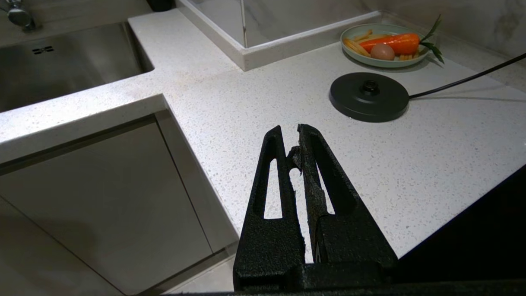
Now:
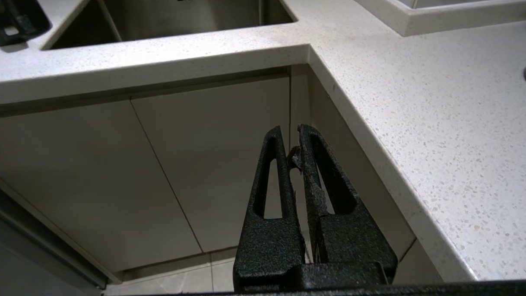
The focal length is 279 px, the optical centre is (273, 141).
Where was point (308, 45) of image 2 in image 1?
[161, 94]
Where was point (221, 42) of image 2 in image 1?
[75, 107]
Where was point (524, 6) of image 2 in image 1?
[334, 31]
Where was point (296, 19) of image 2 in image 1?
[152, 67]
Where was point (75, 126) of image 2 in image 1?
out of view
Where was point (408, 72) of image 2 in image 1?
[243, 108]
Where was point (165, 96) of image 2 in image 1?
[26, 168]
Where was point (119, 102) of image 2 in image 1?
out of view
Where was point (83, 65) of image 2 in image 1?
out of view
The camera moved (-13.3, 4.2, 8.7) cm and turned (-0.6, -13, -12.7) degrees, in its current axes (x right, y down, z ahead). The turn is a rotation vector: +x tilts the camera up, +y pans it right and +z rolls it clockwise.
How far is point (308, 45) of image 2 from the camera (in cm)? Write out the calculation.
Same point in image 1: (161, 94)
Lens distortion: small
With the camera's turn undone = (161, 94) rotated by (0.6, 13, 12.7) degrees = (241, 78)
Disparity in x = 241 - 308 = -67 px
Pixels from centre = 241 - 273 = -32 px
Depth = (focal length × move right - pixels from centre × move ahead) / disparity = (279 × (-13.3) - (-32) × 8.7) / (-67) = (-3710.7 - (-278.4)) / (-67) = -3432.3 / (-67) = 51.2 cm
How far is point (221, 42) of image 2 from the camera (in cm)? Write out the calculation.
Same point in image 1: (75, 107)
Lens distortion: small
With the camera's turn undone = (75, 107) rotated by (0.6, 13, 12.7) degrees = (168, 77)
Disparity in x = 168 - 221 = -53 px
Pixels from centre = 168 - 273 = -105 px
Depth = (focal length × move right - pixels from centre × move ahead) / disparity = (279 × (-13.3) - (-105) × 8.7) / (-53) = (-3710.7 - (-913.5)) / (-53) = -2797.2 / (-53) = 52.8 cm
